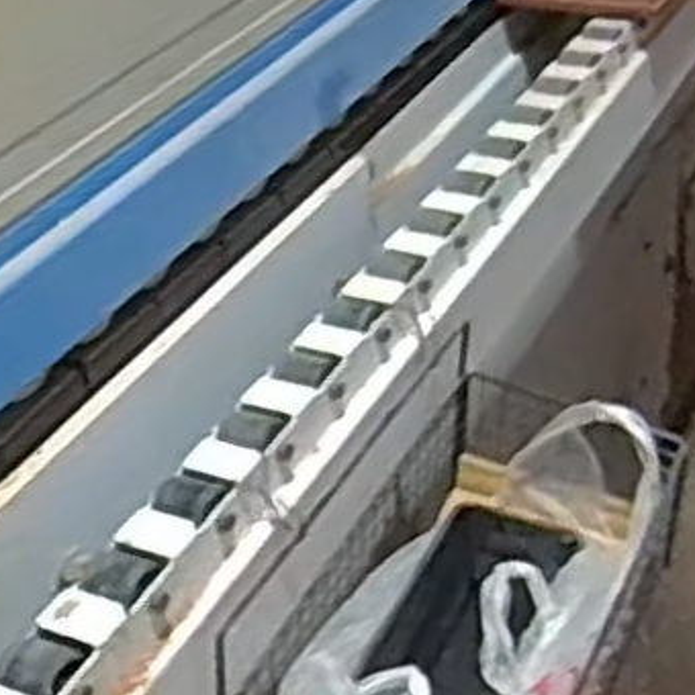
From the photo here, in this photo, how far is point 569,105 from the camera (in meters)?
0.929

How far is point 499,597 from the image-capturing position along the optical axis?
0.688 m

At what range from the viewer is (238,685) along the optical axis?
61.2cm

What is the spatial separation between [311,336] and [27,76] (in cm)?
21.8

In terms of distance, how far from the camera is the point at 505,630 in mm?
674

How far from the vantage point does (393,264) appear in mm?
751

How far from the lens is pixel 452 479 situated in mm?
813

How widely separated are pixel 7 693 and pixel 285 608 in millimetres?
162

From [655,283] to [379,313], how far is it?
1073 mm

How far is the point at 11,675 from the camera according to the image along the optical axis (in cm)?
52.3

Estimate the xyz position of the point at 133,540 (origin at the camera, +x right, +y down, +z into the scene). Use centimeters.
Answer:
(-8.6, 7.7, 57.9)

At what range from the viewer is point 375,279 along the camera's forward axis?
735 mm

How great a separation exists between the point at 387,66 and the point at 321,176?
0.327 ft

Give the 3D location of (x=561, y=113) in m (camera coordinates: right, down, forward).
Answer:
(0.143, -0.157, 0.916)

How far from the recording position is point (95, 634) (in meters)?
0.539

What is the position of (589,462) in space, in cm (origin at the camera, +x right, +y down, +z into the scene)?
(13.5, 6.3, 77.8)

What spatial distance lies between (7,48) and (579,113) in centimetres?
39.7
